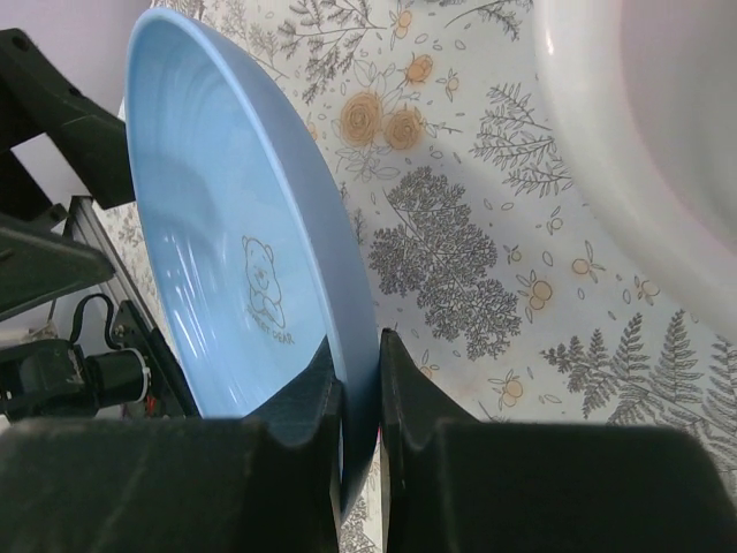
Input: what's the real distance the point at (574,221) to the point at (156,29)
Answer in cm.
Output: 20.9 cm
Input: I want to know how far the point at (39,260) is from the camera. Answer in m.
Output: 0.174 m
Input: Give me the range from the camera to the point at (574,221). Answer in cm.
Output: 24.1 cm
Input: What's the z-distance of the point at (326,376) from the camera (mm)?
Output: 102 mm
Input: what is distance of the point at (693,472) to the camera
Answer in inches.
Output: 1.3 in
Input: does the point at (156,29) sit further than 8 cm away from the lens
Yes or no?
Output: Yes
